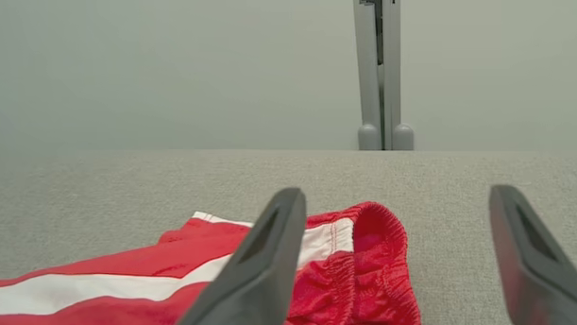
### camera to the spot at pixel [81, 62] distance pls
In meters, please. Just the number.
0.986

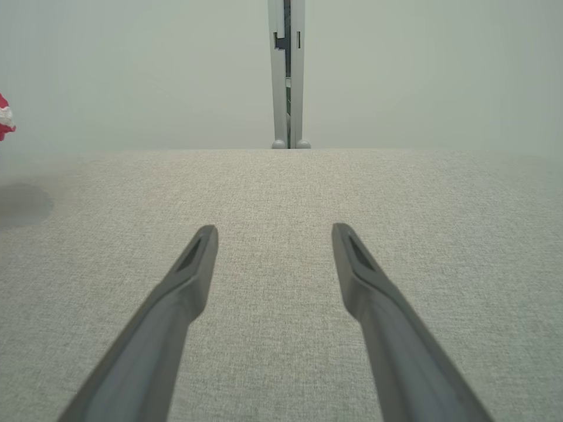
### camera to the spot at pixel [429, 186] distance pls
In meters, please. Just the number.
0.338

